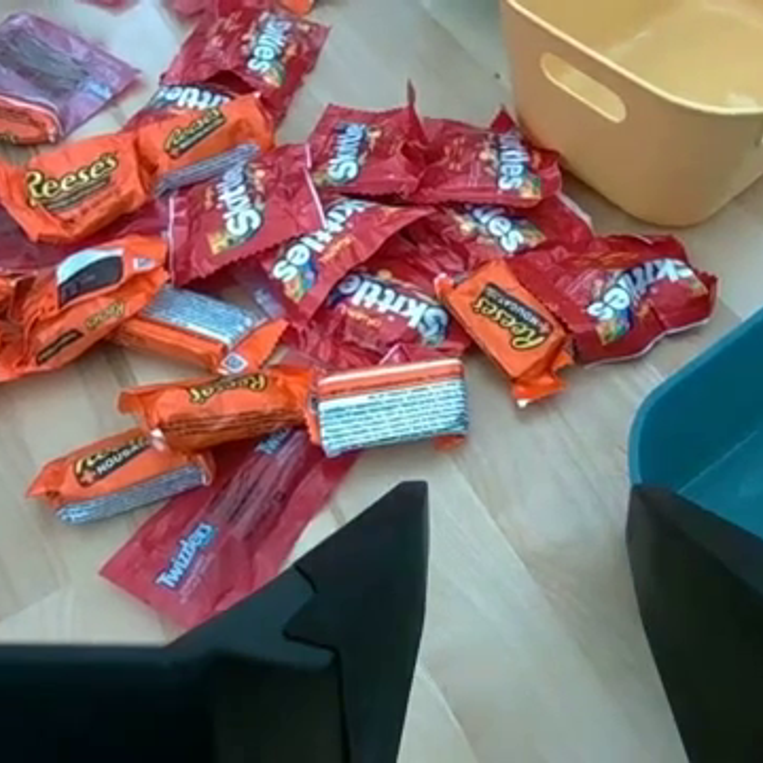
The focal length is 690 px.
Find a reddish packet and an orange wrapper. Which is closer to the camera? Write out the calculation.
Reddish packet: at (202, 554), depth ≈ 23.9 cm
Orange wrapper: at (509, 321), depth ≈ 27.7 cm
Compare the depths: 23.9 < 27.7
Closer to the camera: reddish packet
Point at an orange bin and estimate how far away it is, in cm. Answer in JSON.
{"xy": [660, 107], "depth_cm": 26.1}
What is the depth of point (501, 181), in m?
0.314
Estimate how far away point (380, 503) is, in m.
0.095
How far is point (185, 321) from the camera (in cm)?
28.1
